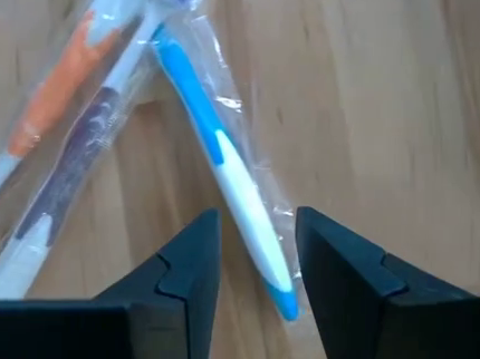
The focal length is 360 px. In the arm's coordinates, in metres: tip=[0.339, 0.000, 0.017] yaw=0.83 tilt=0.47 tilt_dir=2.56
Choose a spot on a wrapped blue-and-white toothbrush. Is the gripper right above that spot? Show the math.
Wrapped blue-and-white toothbrush: pixel (224, 170)
Spot straight below the gripper: (263, 216)
Gap right in the image ~ -0.013 m
Gap up in the image ~ 0.016 m
Image right, in the arm's axes = (cos(yaw), sin(yaw)) = (cos(0.83), sin(0.83)) = (0.675, 0.738)
Image up, in the arm's axes = (-sin(yaw), cos(yaw)) = (-0.738, 0.675)
Move = gap right * image right + gap up * image up = -0.013 * (0.675, 0.738) + 0.016 * (-0.738, 0.675) = (-0.021, 0.001) m
Goal = tip + move = (0.339, 0.000) + (-0.021, 0.001) = (0.318, 0.001) m
Distance to move = sqrt((-0.021)**2 + 0.001**2) = 0.021 m
Lined up (within 0.02 m)? 0.021 >= 0.02, so no
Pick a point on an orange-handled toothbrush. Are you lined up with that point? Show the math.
Orange-handled toothbrush: pixel (32, 135)
Spot straight below the gripper: (263, 216)
Gap right in the image ~ -0.086 m
Gap up in the image ~ 0.029 m
Image right, in the arm's axes = (cos(yaw), sin(yaw)) = (cos(0.83), sin(0.83)) = (0.675, 0.738)
Image up, in the arm's axes = (-sin(yaw), cos(yaw)) = (-0.738, 0.675)
Move = gap right * image right + gap up * image up = -0.086 * (0.675, 0.738) + 0.029 * (-0.738, 0.675) = (-0.079, -0.044) m
Goal = tip + move = (0.339, 0.000) + (-0.079, -0.044) = (0.260, -0.044) m
Distance to move = sqrt((-0.079)**2 + (-0.044)**2) = 0.090 m
Lined up (within 0.02 m)? 0.090 >= 0.02, so no
